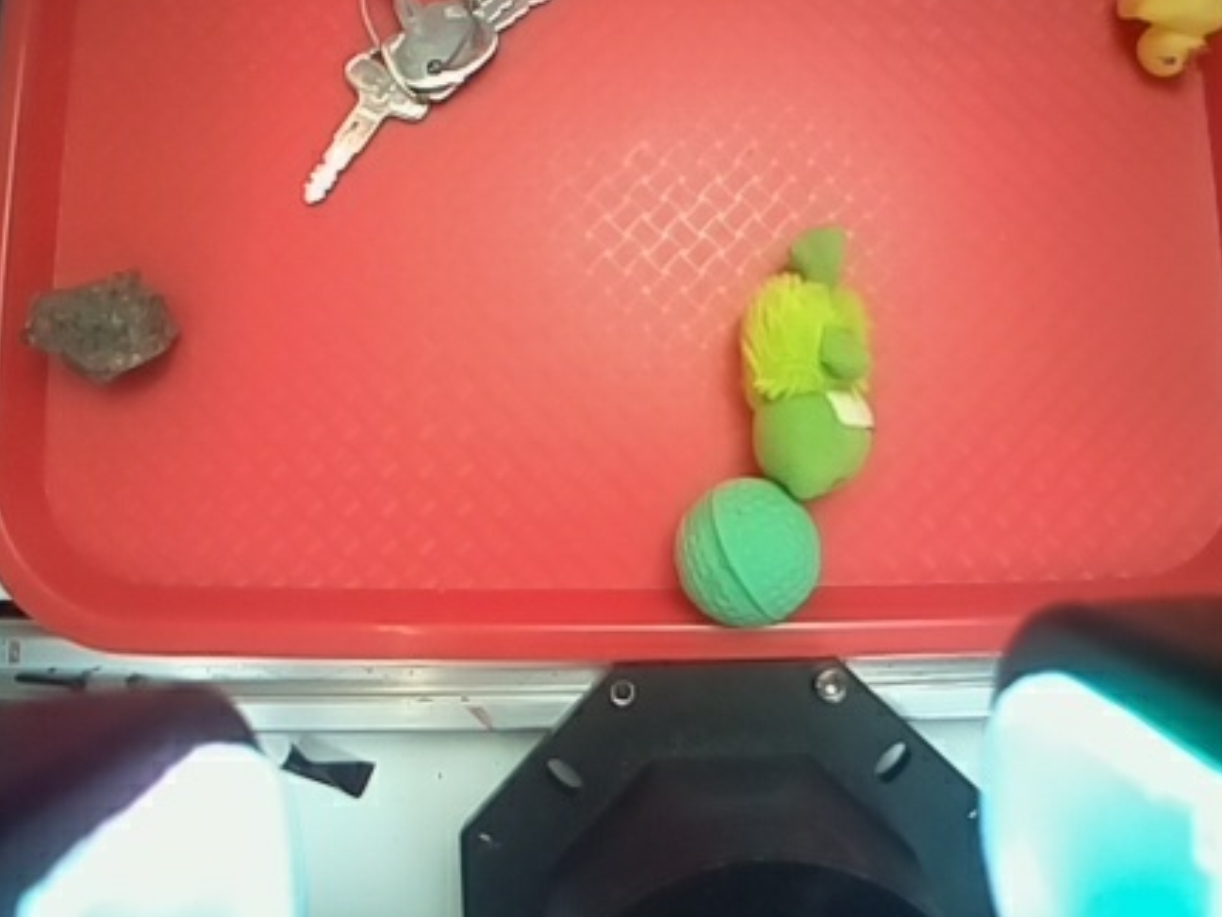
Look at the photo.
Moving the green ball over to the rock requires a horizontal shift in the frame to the left.
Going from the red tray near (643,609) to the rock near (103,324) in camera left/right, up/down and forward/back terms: 157 millimetres to the left, 81 millimetres up and 3 millimetres forward.
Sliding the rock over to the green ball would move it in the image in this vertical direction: down.
